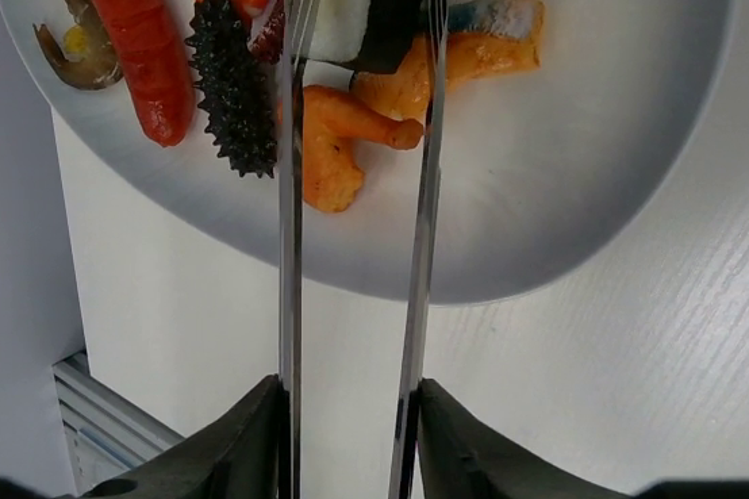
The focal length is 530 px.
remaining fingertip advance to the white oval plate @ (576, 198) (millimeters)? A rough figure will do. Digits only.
63

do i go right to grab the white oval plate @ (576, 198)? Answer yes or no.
Yes

